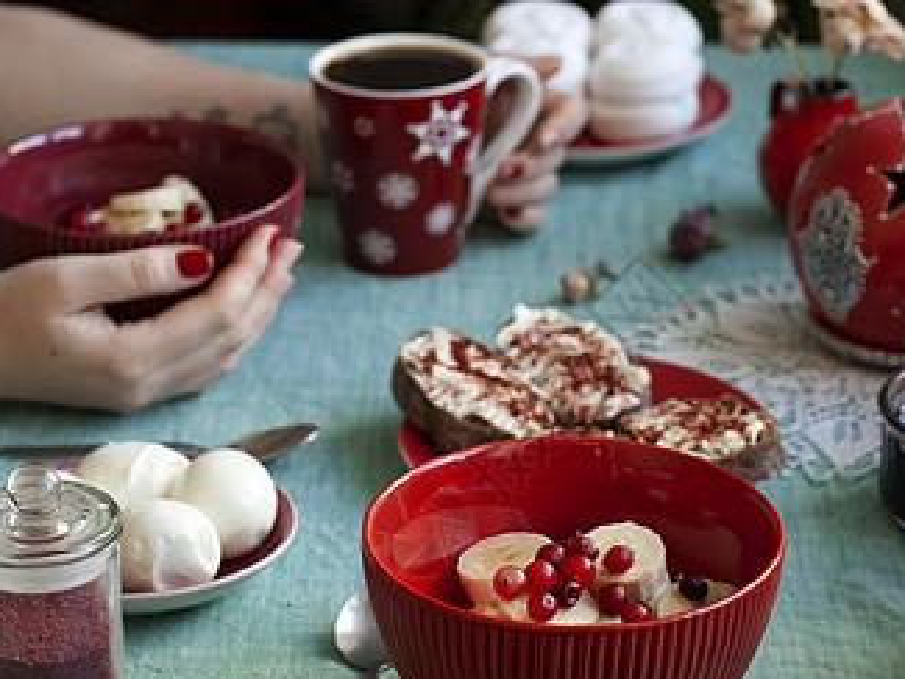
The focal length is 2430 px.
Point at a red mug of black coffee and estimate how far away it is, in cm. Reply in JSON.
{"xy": [413, 143], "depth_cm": 111.3}
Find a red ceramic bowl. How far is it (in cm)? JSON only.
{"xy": [569, 672], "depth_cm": 75.9}
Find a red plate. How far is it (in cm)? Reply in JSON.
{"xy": [661, 390], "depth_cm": 100.7}
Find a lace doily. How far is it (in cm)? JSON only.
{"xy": [775, 360], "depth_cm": 106.8}
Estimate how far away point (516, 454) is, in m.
0.85
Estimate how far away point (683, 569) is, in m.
0.84
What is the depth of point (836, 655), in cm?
86.8
